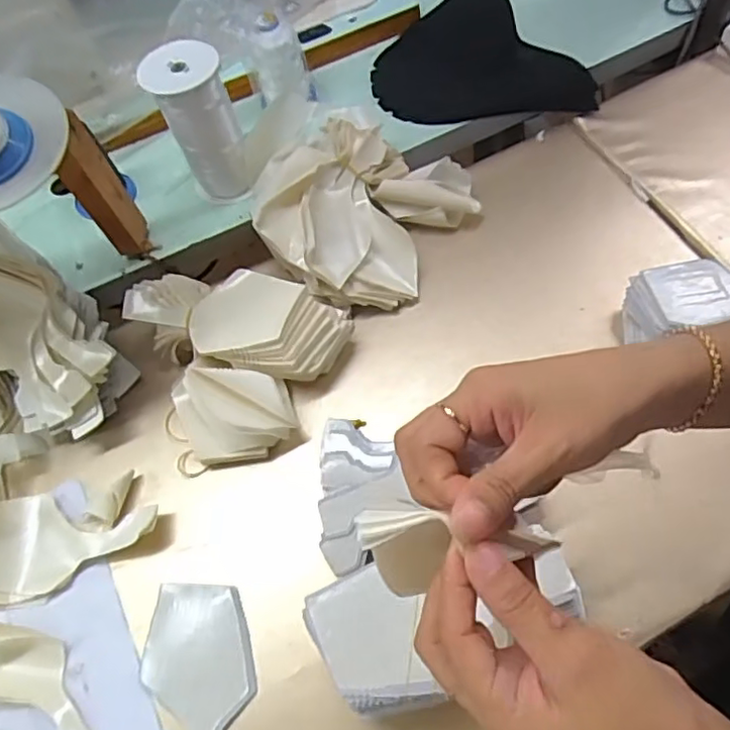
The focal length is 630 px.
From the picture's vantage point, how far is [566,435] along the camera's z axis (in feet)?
0.854

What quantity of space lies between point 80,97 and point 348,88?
334mm

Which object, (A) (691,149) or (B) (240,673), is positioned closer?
(B) (240,673)

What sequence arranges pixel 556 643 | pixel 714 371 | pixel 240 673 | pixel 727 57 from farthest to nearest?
pixel 727 57 > pixel 240 673 > pixel 714 371 > pixel 556 643

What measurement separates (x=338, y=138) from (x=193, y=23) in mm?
192

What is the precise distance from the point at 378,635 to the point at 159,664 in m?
0.199

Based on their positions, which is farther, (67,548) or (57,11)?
(57,11)

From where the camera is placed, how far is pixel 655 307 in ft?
1.907

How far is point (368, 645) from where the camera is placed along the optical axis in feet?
1.458

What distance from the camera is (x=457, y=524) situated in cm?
25.6

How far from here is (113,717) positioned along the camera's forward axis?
0.531 meters

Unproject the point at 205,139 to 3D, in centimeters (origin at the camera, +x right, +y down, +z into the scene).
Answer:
(-16.5, -23.7, 66.7)

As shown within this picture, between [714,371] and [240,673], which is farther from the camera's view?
[240,673]

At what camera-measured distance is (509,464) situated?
264 millimetres

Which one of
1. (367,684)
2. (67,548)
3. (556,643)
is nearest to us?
(556,643)

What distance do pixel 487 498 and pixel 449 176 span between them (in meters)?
0.520

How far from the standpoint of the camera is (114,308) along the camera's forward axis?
698 millimetres

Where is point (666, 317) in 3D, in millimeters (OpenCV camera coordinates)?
(289, -45, 575)

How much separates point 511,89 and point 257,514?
576 millimetres

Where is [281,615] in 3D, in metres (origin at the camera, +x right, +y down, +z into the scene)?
(-0.069, 0.213, 0.550)

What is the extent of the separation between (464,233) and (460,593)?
20.69 inches

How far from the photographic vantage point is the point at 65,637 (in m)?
0.566

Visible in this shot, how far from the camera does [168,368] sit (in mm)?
669
